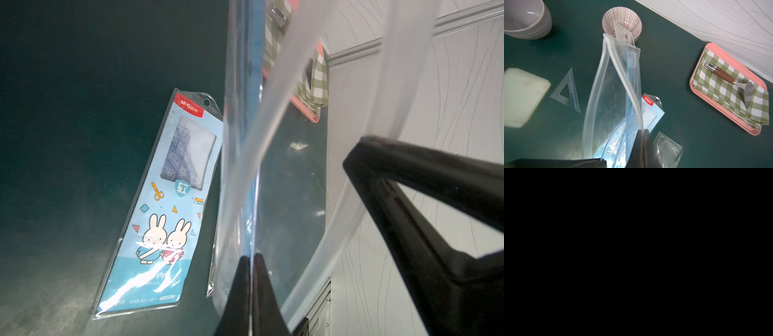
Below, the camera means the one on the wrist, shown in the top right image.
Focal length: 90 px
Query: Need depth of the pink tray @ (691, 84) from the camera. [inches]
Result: About 12.8 inches.
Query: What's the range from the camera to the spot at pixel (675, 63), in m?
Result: About 0.349 meters.
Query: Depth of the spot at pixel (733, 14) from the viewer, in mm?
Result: About 308 millimeters.
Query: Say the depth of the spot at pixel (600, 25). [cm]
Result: About 32.3 centimeters.
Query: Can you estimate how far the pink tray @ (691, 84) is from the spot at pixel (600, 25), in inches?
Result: About 14.4 inches.
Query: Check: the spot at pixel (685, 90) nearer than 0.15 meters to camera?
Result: Nope.
